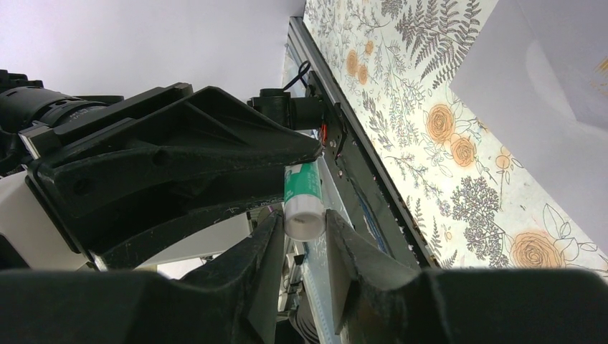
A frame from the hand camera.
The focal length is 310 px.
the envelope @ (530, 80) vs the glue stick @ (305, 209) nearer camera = glue stick
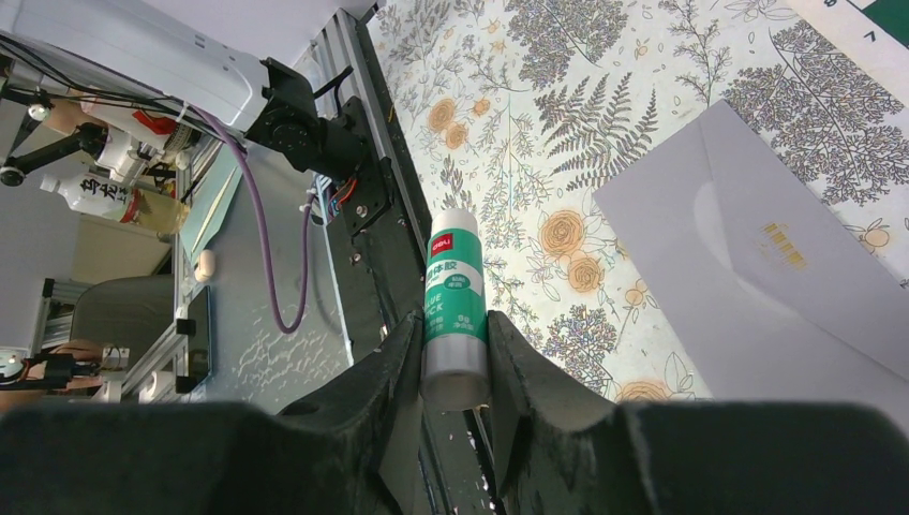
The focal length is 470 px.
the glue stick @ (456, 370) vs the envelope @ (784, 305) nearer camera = glue stick
